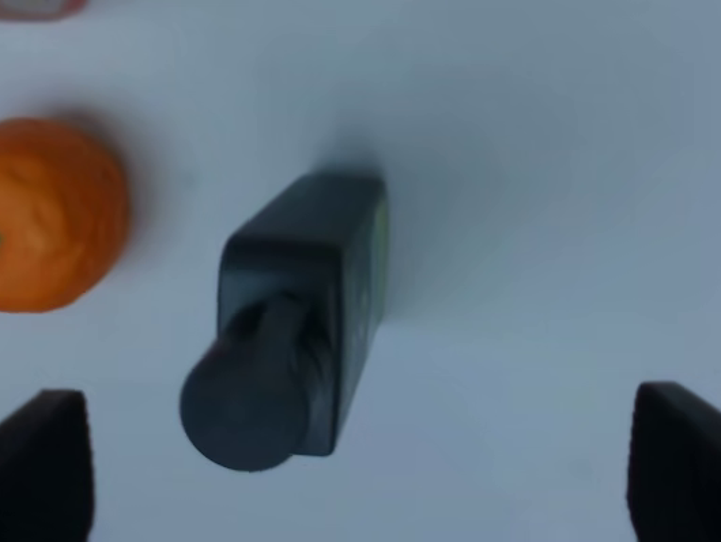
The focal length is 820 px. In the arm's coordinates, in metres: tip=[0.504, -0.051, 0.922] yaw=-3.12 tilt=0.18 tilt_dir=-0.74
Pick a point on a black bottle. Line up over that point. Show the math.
Black bottle: at (289, 324)
Going straight down, the gripper lands at: (411, 163)
Gap right in the image: about -0.025 m
Gap up in the image: about -0.015 m
Image right, in the arm's axes = (cos(yaw), sin(yaw)) = (cos(-3.12), sin(-3.12)) = (-1.000, -0.022)
Image up, in the arm's axes = (-sin(yaw), cos(yaw)) = (0.022, -1.000)
Move = gap right * image right + gap up * image up = -0.025 * (-1.000, -0.022) + (-0.015) * (0.022, -1.000) = (0.025, 0.016) m
Target = tip + move = (0.504, -0.051) + (0.025, 0.016) = (0.529, -0.035) m
Length of the move = sqrt(0.025^2 + 0.016^2) = 0.030 m
Lined up before moving (within 0.02 m)? 0.030 >= 0.02, so no
